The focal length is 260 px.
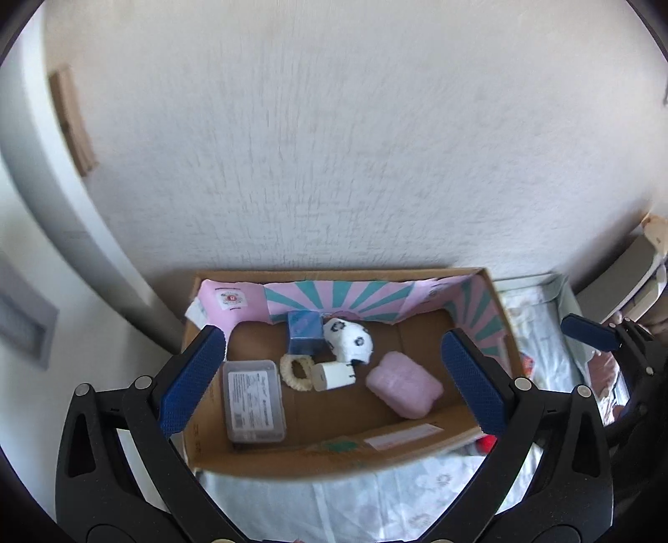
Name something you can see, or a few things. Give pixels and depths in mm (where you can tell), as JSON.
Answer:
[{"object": "pink towel roll", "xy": [404, 389], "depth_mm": 235}, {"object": "cardboard box", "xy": [292, 460]}]

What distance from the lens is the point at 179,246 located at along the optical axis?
0.583ft

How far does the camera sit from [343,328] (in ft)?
0.79

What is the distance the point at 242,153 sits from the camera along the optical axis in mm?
126

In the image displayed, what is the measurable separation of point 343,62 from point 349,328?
0.713ft

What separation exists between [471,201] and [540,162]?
0.08 meters

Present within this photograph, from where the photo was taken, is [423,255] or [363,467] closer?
[363,467]

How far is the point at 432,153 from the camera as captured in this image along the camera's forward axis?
14.2 cm

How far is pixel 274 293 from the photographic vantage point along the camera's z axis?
0.23 m

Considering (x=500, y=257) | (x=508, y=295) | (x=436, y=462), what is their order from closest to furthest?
1. (x=436, y=462)
2. (x=500, y=257)
3. (x=508, y=295)

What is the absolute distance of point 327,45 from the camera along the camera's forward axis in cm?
8.4

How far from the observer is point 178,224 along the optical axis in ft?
0.52

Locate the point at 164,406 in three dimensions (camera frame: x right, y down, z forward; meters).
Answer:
(-0.051, 0.044, 0.056)

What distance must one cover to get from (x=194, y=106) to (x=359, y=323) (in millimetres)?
273

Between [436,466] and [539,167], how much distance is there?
13.05 inches

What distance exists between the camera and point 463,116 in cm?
12.0

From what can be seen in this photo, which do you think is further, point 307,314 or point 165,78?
point 307,314

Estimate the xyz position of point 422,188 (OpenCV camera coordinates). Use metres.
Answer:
(0.062, -0.050, 0.168)
